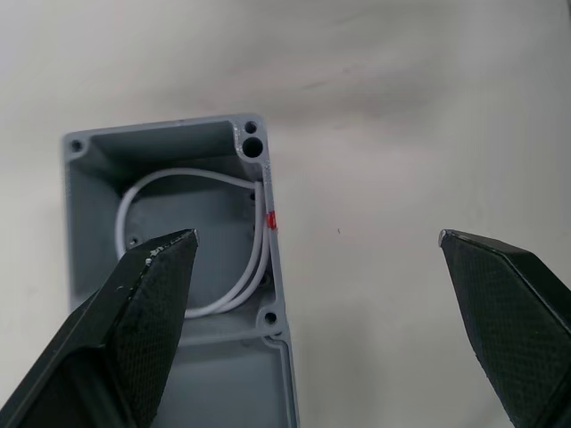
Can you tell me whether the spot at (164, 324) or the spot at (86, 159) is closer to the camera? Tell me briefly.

Going with the spot at (164, 324).

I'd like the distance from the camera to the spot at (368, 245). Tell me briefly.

Estimated at 14.8 cm.

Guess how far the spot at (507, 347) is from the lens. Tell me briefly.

7.1 cm or so.

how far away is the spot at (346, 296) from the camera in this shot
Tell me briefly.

About 14.5 cm.

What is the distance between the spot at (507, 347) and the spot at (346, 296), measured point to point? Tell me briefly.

I get 7.7 cm.

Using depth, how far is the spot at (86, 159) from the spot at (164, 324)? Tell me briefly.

Close to 7.8 cm.

